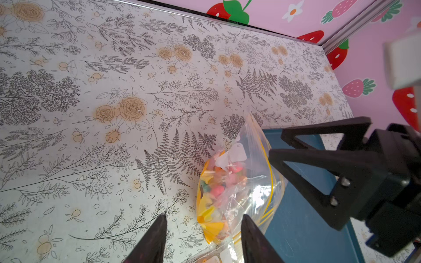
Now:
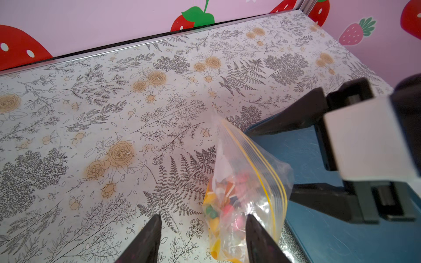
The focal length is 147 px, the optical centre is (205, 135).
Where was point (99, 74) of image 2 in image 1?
[129, 24]
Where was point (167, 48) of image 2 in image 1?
[200, 29]
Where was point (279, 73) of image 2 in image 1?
[287, 95]
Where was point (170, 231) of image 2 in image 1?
[158, 191]
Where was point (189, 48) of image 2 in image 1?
[219, 38]
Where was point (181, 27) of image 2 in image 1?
[217, 14]
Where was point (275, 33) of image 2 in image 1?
[295, 58]
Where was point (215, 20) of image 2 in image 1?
[249, 22]
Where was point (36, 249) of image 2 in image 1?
[32, 163]
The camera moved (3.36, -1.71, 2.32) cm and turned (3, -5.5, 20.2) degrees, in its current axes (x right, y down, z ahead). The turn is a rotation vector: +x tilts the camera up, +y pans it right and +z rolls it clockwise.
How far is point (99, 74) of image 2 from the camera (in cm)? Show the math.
In image 1: (129, 24)
Lens distortion: small, but non-square pixels can throw off triangulation
Depth ~ 31.0 cm
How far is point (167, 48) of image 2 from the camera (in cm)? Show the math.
In image 1: (200, 29)
Lens distortion: small, but non-square pixels can throw off triangulation
Depth ~ 36.7 cm
